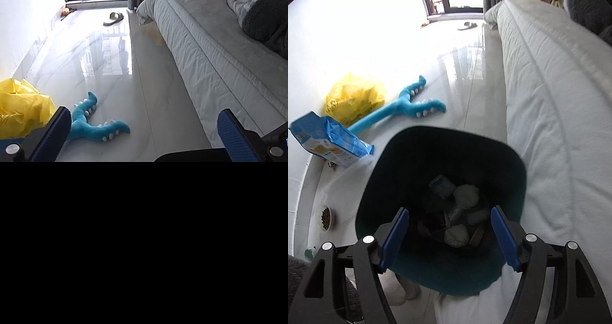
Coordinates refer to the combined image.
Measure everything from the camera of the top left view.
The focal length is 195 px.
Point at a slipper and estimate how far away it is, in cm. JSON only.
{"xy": [113, 18], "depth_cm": 175.2}
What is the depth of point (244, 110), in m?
0.374
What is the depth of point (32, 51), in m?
1.172
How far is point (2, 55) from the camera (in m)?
0.794
